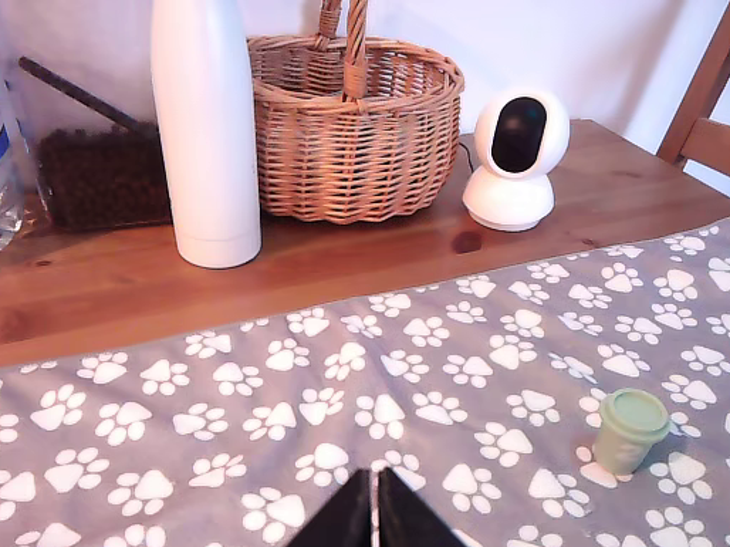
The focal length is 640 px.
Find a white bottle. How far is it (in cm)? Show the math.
Position in the image: (202, 63)
Edges: (160, 136), (255, 130)
Apparent size = sqrt((255 - 160)^2 + (136 - 130)^2) = 95 px
Actual size ≈ 6.6 cm
Depth = focal length * actual size / apparent size = 640 * 6.6 / 95 = 44.5 cm
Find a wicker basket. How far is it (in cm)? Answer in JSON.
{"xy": [357, 112], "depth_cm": 49.0}
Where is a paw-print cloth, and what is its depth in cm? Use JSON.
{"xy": [129, 479], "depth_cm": 35.1}
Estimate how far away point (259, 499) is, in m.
0.343
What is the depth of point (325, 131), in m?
0.499
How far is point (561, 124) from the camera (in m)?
0.536
